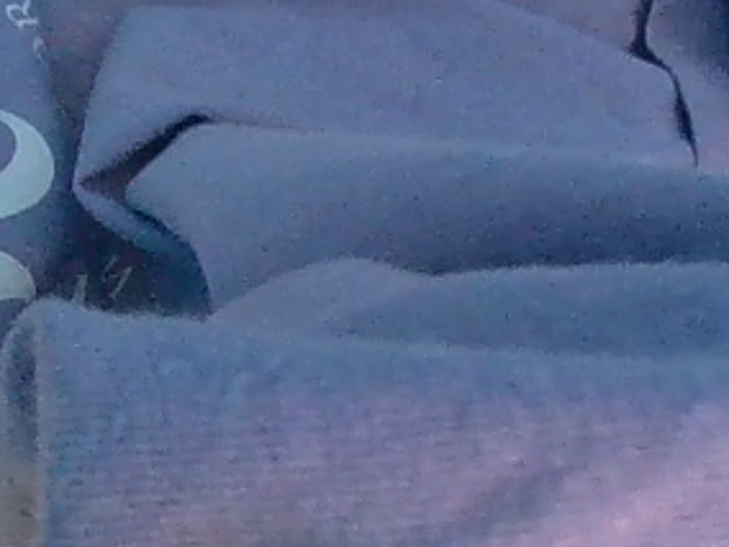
A string stretched from the spot at pixel (88, 152) to the spot at pixel (293, 448) would measure 6.1 inches.
Behind the spot at pixel (78, 332), at a greater camera distance, sits the spot at pixel (88, 152), by 5.5 inches.
The distance between the lens and the spot at pixel (293, 448) is 2.3 inches.
The image puts the spot at pixel (617, 350) at a depth of 2.7 inches.
